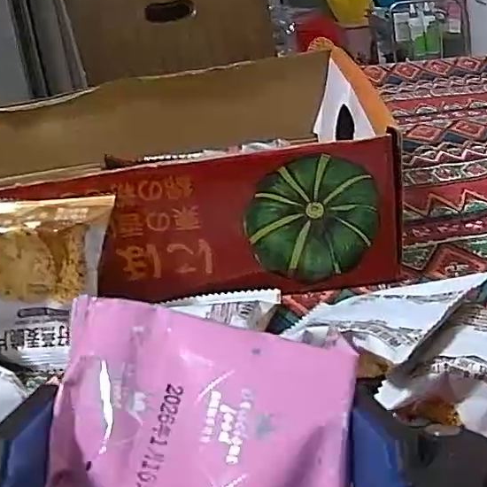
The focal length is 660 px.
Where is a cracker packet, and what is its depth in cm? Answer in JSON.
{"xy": [41, 278], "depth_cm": 26.8}
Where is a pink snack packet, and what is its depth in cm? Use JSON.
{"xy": [200, 455], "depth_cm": 11.8}
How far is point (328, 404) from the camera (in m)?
0.121
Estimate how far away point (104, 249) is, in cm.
29.0
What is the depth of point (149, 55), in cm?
119.7
